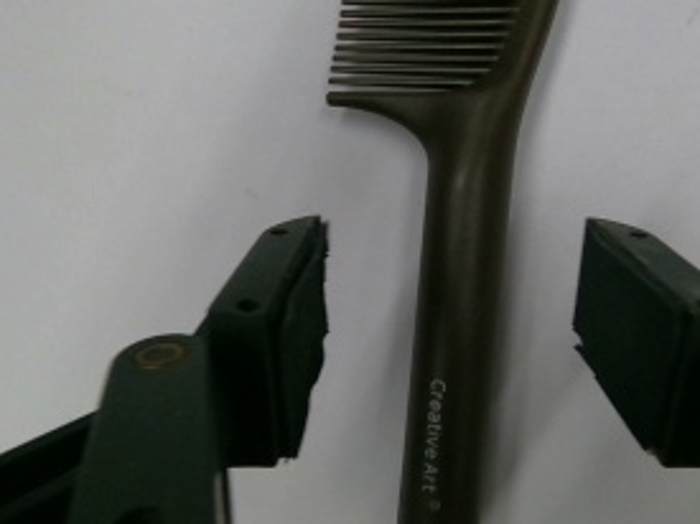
### Estimate the distance from the camera to the surface at 411,3. Report lengths in millimeters.
123

### Estimate the distance from the camera to the surface at 288,324. Report lengths in millimeters.
79

### Estimate the distance from the camera to the surface at 278,293. Report lengths in millimeters.
79

### Estimate the distance from the camera to the surface at 566,62. Report lengths in millimeters.
120

### Estimate the distance from the camera to the surface at 291,156. Report lengths in millimeters.
142

